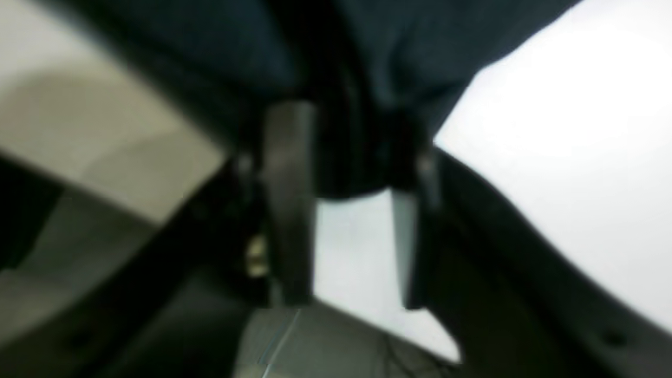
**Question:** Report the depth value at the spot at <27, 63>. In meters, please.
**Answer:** 0.111 m

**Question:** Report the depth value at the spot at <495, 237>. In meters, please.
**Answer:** 0.074 m

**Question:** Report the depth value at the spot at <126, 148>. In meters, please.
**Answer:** 0.122 m

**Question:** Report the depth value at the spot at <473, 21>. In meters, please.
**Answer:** 0.117 m

